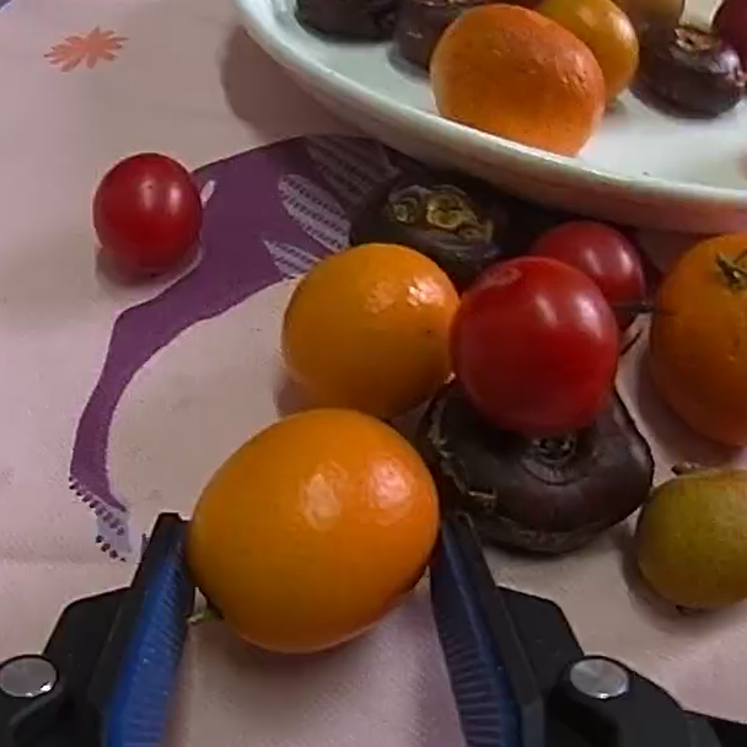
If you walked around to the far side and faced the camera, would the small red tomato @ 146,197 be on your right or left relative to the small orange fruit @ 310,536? Right
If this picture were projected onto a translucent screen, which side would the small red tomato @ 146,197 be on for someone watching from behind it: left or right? Right
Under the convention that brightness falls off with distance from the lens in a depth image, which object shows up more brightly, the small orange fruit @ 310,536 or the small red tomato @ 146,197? The small orange fruit
